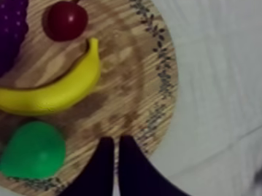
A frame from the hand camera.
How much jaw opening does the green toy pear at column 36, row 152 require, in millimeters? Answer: Roughly 65 mm.
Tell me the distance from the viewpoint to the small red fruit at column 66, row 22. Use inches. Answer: Approximately 12.6 in.
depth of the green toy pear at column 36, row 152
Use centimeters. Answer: I'd estimate 29.6 cm.
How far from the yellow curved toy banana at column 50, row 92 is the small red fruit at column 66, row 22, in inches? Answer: ~3.3 in
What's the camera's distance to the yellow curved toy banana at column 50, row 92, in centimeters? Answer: It's about 32.5 cm away.
